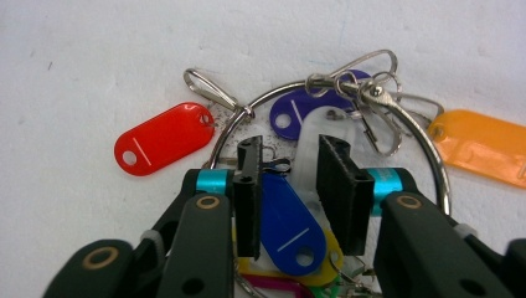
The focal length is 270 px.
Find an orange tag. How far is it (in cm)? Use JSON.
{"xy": [479, 140], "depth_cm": 10.2}
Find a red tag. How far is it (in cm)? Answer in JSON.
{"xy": [174, 133], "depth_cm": 11.9}
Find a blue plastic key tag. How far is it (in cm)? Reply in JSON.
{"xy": [293, 237], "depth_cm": 10.8}
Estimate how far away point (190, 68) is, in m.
0.132
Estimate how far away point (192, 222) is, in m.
0.061
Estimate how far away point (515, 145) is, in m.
0.100
